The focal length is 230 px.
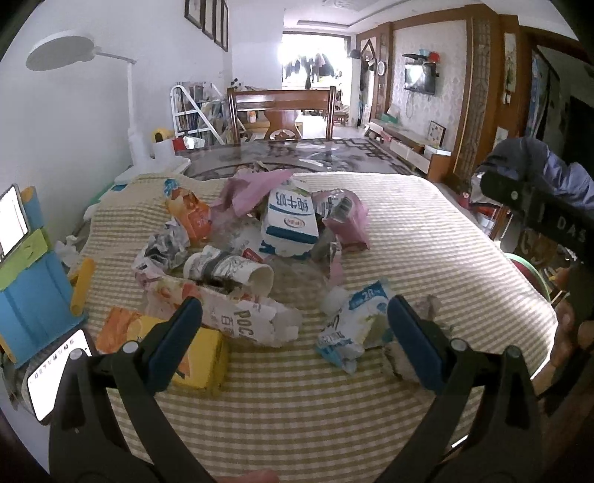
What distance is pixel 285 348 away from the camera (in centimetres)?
20.1

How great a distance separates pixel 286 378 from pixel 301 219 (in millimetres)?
154

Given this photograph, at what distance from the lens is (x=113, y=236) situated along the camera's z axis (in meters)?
0.33

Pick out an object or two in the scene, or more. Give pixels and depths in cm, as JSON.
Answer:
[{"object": "white desk lamp", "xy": [130, 112], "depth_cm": 45.1}, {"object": "wooden chair", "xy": [282, 112], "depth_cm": 79.1}, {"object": "checked tablecloth", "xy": [427, 238], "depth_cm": 33.5}, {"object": "paper cup", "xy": [230, 269], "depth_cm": 19.6}]

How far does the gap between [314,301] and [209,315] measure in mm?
118

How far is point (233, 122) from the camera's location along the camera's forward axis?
77.8cm

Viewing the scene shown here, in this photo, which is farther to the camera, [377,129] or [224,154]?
[377,129]

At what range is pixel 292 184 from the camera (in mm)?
273

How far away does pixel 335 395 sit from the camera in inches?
6.34

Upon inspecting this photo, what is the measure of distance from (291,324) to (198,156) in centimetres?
66.7

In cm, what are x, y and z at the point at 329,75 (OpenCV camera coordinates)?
(77.8, -359.1, 428.2)

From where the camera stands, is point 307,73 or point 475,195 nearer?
point 475,195

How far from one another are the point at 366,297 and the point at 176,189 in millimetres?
319

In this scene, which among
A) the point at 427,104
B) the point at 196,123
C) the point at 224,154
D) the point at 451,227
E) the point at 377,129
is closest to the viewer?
the point at 451,227

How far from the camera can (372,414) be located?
0.467 feet

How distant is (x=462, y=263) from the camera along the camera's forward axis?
28.5 centimetres

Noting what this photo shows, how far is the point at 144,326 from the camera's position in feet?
0.56

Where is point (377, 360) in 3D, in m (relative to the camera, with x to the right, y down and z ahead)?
(0.080, 0.123, 0.186)
